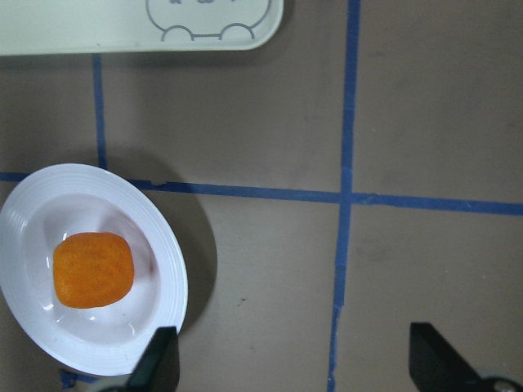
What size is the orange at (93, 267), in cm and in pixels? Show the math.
Physical span ≈ 6.6 cm
Edge pixels: (93, 233), (93, 306)
Apparent span = 306 − 233 = 73 px
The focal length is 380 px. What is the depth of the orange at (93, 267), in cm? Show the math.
Depth = focal length × physical span ÷ apparent span = 380 × 6.6 ÷ 73 = 34.4 cm
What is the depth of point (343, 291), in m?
0.349
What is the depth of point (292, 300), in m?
0.363
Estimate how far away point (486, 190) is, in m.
0.305
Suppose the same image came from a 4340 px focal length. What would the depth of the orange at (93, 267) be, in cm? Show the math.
Depth = focal length × physical span ÷ apparent span = 4340 × 6.6 ÷ 73 = 392.4 cm
